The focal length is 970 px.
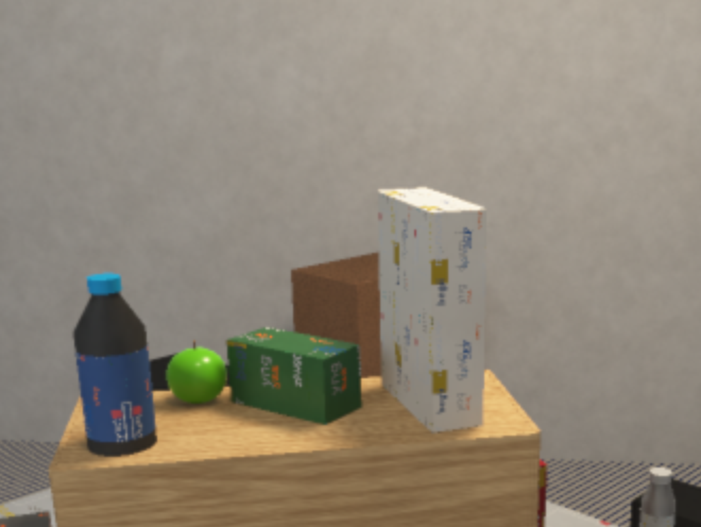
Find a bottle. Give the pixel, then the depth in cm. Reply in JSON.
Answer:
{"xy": [657, 521], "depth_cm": 128.6}

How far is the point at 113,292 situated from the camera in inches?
36.42

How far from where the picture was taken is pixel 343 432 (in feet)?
3.204

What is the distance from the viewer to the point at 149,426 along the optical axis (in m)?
0.951

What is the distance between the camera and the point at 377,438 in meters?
0.956

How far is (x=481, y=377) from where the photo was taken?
3.179 ft

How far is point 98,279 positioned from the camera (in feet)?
3.027

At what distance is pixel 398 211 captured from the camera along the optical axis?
1.013m
